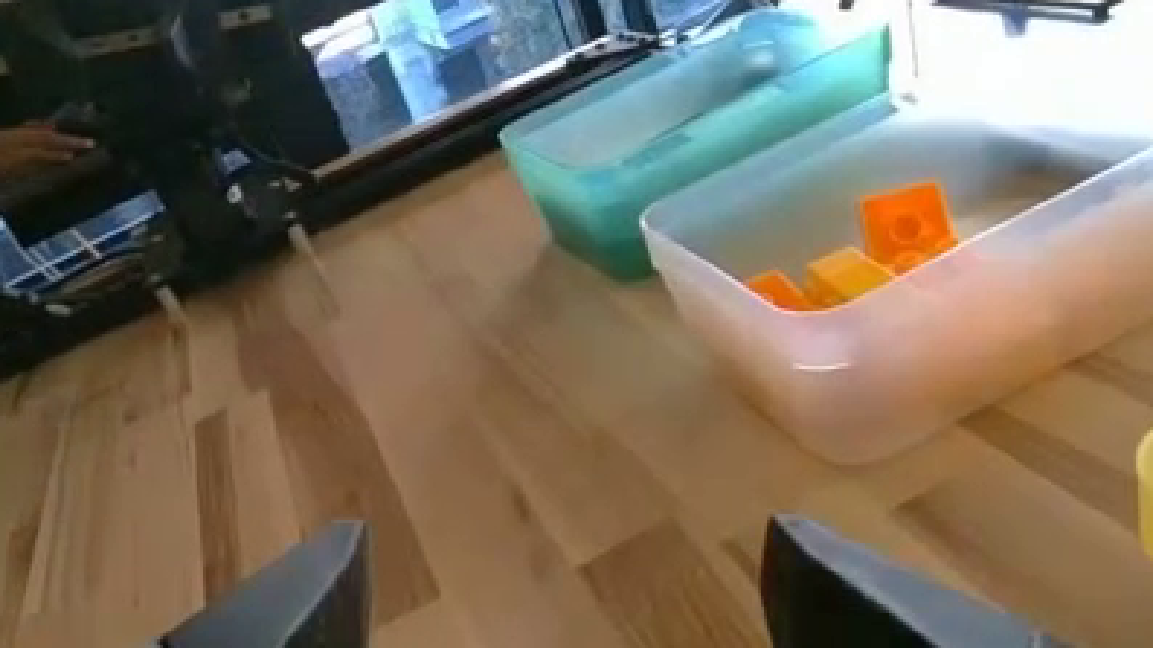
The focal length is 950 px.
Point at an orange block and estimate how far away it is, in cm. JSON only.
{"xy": [907, 216], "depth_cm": 37.8}
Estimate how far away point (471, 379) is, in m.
0.456
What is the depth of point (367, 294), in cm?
59.3
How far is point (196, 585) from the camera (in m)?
0.392
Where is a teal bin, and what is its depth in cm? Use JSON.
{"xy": [765, 47], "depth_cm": 56.3}
